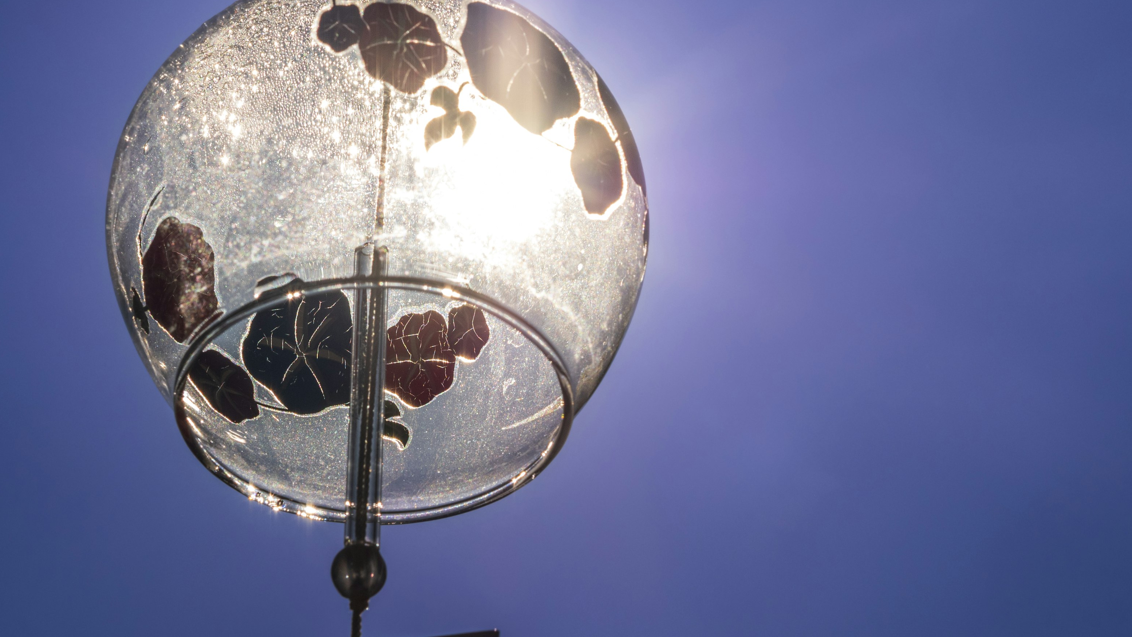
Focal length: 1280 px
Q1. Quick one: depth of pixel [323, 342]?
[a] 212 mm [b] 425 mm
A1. [a]

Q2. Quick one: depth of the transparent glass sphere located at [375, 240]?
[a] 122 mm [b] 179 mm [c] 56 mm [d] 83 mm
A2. [b]

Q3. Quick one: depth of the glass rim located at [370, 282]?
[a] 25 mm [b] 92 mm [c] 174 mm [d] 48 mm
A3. [c]

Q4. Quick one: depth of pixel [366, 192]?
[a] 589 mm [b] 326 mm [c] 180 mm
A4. [c]

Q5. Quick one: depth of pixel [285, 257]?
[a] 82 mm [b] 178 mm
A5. [b]

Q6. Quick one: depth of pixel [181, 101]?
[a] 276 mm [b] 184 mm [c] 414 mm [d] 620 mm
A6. [b]

